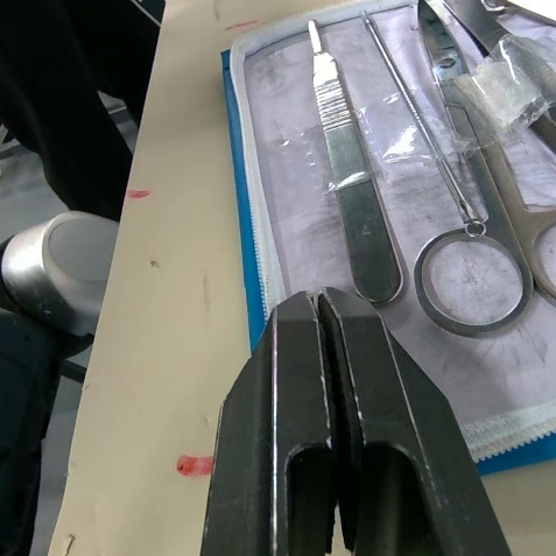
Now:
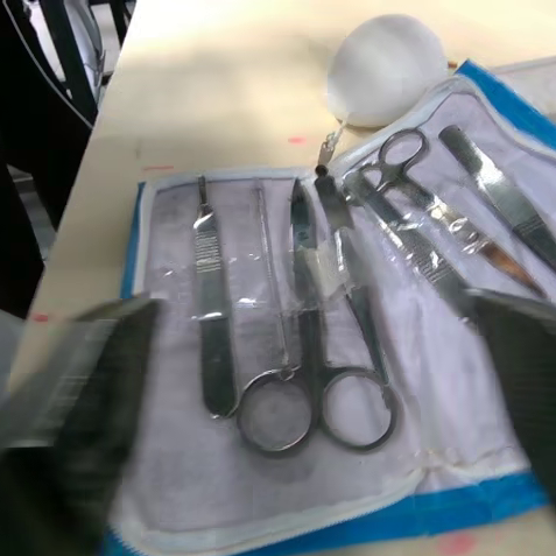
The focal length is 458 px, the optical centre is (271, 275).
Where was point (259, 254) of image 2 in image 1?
[395, 96]
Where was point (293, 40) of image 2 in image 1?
out of view
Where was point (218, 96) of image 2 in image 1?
out of view
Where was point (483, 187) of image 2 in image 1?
out of view
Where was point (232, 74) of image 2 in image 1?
out of view
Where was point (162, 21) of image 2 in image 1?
out of view
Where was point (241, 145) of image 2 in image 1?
out of view
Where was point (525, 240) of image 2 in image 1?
out of view
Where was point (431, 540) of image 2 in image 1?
out of view
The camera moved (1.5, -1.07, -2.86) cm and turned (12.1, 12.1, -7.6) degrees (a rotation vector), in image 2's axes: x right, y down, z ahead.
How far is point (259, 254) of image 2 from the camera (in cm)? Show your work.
Same point in image 1: (395, 96)
Lens distortion: small
Without the rotation = (395, 96) rotated by (-12.1, -12.1, 7.6) degrees = (306, 215)
Shift in x = 306 − 259 = 47 px
Pixels from centre = 306 − 271 = 35 px
Depth = (focal length × move right − pixels from centre × move ahead) / shift = (458 × 1.5 − 35 × (-2.86)) / 47 = (687 − (-100.1)) / 47 = 787.1 / 47 = 16.7 cm
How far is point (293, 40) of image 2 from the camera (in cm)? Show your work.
Same point in image 1: out of view, so can't triangulate
Depth ≈ 39.2 cm
